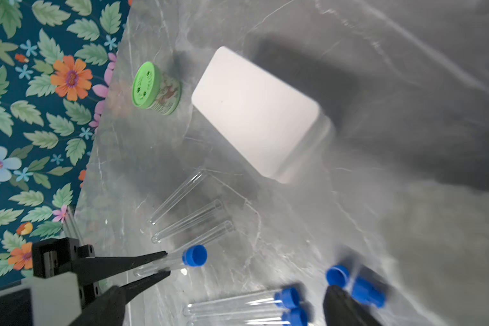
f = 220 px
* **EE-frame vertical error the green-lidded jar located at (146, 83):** 57 millimeters up
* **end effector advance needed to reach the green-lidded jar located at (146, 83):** 297 millimeters
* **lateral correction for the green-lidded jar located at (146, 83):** 114 millimeters left
